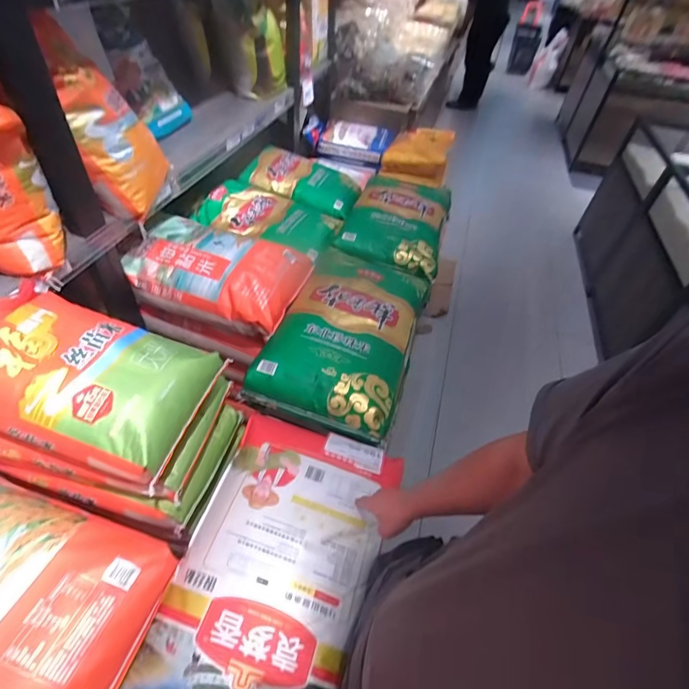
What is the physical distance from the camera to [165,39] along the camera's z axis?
130.5 cm

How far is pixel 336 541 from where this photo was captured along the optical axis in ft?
2.493

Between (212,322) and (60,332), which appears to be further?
(212,322)

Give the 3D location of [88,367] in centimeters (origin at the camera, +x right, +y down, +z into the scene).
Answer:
(-45.9, 4.2, 72.3)

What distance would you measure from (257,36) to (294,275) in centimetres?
98.7

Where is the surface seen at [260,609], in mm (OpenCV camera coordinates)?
(-139, 439, 667)

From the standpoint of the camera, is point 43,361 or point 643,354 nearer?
point 643,354

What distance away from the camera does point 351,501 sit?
0.812 metres

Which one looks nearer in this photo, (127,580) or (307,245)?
(127,580)

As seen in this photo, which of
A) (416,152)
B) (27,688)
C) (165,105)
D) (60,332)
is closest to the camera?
(27,688)

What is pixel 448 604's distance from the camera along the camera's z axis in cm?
35.1

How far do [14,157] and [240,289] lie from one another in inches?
20.37

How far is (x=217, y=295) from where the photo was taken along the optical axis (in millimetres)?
1074

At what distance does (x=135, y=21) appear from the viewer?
1.249m

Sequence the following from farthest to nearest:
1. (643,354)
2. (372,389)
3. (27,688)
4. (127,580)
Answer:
(372,389) → (127,580) → (27,688) → (643,354)

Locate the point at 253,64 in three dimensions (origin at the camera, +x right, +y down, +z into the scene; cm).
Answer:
(-35.1, -107.3, 154.5)

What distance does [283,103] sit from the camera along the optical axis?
1768 millimetres

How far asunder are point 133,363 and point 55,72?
2.111 ft

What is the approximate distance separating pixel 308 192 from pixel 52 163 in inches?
36.05

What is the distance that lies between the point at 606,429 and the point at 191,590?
69.3 centimetres

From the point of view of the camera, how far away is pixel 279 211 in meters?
1.584

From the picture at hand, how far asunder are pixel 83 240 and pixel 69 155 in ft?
0.612

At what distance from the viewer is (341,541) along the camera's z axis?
0.760 metres
